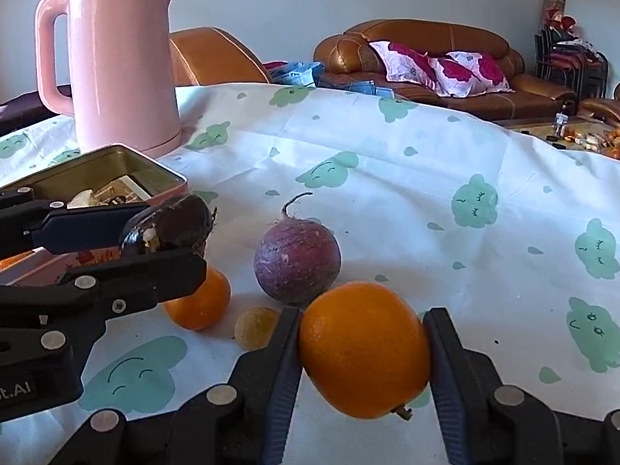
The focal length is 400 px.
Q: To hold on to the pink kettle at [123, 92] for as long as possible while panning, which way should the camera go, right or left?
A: left
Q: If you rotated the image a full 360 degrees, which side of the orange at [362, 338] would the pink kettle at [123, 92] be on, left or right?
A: left
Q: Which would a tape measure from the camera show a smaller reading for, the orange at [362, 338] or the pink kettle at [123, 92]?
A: the orange
